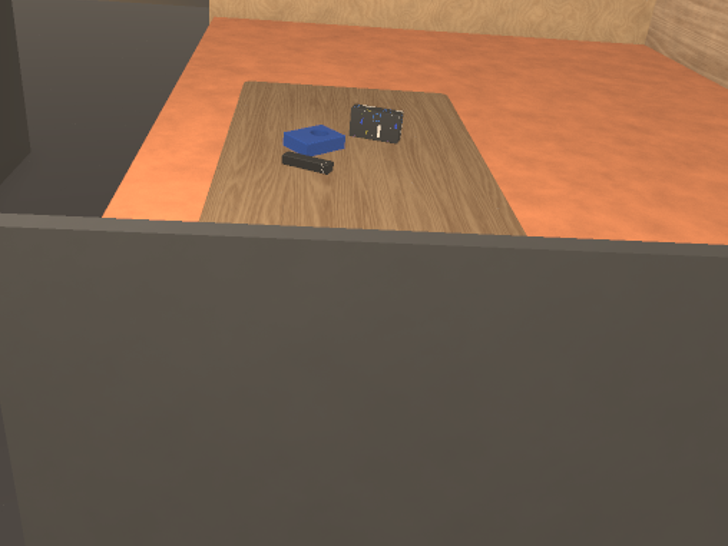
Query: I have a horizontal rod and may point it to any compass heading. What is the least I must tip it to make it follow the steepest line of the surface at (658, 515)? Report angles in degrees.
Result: 90 deg
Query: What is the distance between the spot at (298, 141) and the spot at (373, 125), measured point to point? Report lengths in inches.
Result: 5.2in
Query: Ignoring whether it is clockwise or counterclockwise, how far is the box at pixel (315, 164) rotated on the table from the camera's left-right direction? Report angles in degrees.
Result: 22 deg
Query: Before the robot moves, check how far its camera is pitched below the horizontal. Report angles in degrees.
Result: 31 deg
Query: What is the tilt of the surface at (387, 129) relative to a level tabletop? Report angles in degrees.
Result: 90 deg
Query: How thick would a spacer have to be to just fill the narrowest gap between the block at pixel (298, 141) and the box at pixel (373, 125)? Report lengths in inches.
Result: 1.6in
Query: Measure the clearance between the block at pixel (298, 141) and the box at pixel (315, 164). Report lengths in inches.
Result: 0.9in
